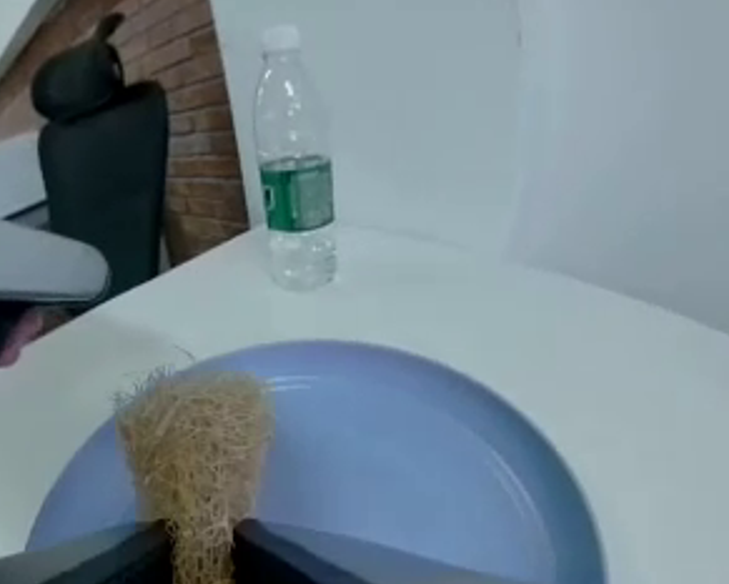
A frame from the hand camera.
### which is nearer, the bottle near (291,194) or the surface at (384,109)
bottle near (291,194)

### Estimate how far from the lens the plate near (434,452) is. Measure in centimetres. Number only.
20.4

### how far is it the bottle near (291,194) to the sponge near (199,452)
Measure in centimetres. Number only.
26.2

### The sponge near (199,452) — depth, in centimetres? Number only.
8.6

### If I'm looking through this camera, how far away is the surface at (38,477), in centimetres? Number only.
16.2

